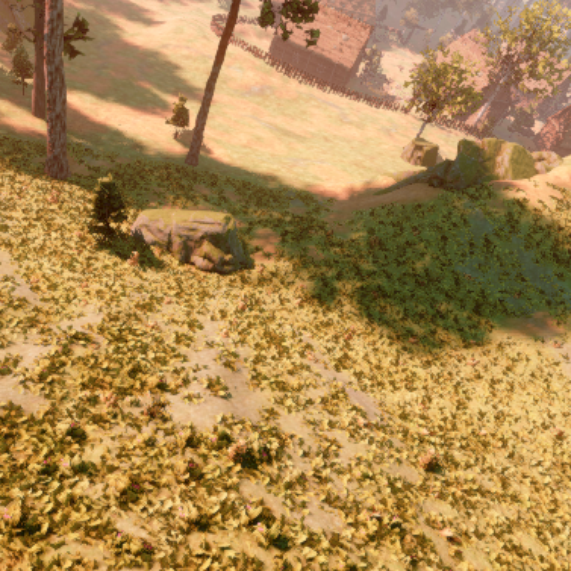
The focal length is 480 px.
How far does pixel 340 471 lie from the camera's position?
1307cm

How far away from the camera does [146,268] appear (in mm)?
23514

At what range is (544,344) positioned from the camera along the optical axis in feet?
81.1

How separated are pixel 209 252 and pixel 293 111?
137 ft

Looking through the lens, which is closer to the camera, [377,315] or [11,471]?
[11,471]

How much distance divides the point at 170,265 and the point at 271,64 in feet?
166

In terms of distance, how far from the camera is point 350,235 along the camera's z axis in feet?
106

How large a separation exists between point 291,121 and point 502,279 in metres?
38.4

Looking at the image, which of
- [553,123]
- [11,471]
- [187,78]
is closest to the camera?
[11,471]

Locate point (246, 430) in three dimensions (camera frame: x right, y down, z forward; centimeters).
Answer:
(-112, 410, 1306)

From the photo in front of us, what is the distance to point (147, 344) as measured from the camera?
1617 centimetres

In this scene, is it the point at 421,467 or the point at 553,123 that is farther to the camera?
the point at 553,123

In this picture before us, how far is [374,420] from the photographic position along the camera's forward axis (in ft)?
55.3

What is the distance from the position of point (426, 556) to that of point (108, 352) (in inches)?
414

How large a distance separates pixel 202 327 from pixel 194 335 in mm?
1035

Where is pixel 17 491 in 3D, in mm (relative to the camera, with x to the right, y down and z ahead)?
(-5414, 4148, 8688)

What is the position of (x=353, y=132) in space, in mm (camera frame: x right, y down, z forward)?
(7561, -17493, 62719)

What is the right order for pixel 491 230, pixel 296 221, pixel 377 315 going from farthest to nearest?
pixel 296 221, pixel 491 230, pixel 377 315

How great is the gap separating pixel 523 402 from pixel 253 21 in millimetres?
79058

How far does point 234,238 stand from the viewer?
2654 centimetres

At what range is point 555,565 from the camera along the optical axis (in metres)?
13.5

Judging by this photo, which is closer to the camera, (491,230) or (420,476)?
(420,476)

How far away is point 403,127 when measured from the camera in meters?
69.5
